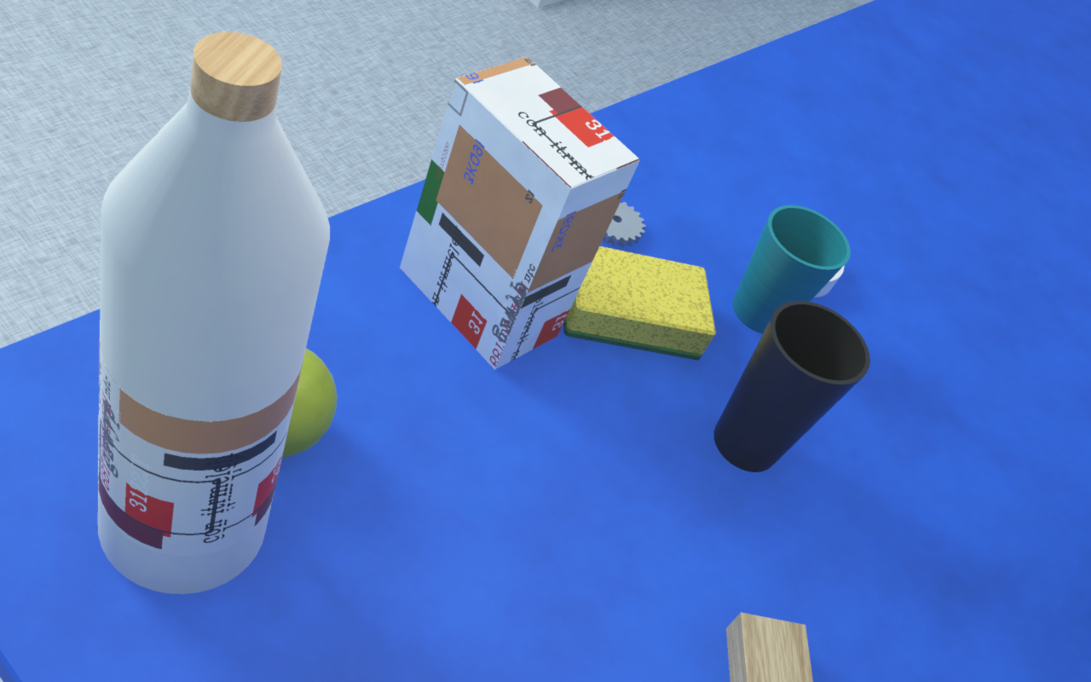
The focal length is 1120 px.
- How much depth separates the point at (x=230, y=83) from the point at (x=459, y=193)?
- It's 324 millimeters deeper.
- What depth does the camera see the sponge at (x=643, y=305) at?
- The depth is 788 millimeters.
- How far back from the lens is the point at (x=199, y=404)?
- Estimated at 465 millimeters.
